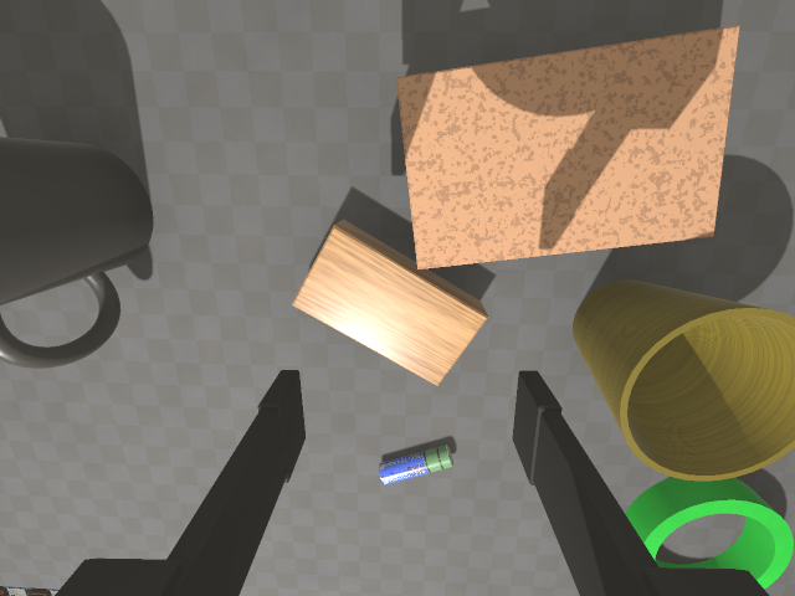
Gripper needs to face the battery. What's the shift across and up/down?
0.6 centimetres right, 11.8 centimetres down
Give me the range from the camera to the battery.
roughly 26.1 centimetres
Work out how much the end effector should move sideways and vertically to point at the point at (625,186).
9.4 centimetres right, 6.4 centimetres up
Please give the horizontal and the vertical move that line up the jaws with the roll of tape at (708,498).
19.4 centimetres right, 12.9 centimetres down
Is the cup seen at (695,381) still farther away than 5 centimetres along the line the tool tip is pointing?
yes
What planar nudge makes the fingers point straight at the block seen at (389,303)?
1.0 centimetres left, 0.3 centimetres up
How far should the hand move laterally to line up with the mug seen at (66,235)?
15.3 centimetres left
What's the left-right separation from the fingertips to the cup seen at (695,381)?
15.4 centimetres right
